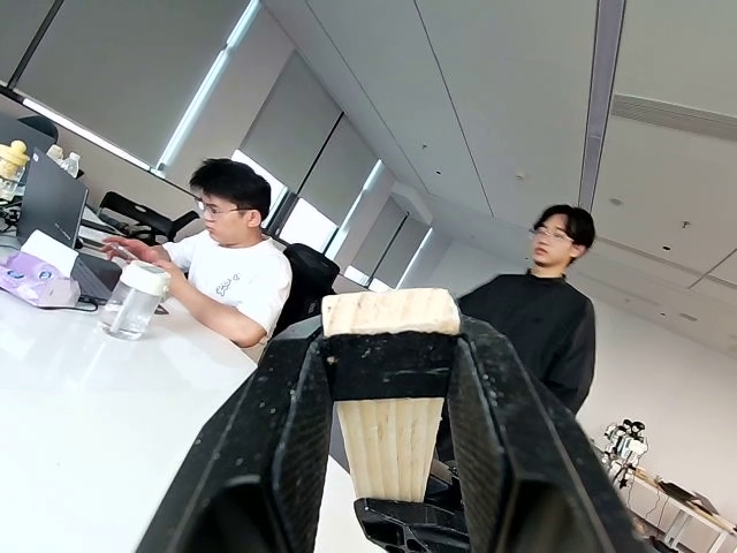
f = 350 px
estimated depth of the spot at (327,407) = 0.08 m
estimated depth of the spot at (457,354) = 0.08 m
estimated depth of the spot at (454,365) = 0.08 m
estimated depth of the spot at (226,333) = 1.00 m
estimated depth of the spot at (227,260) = 1.11 m
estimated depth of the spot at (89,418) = 0.47 m
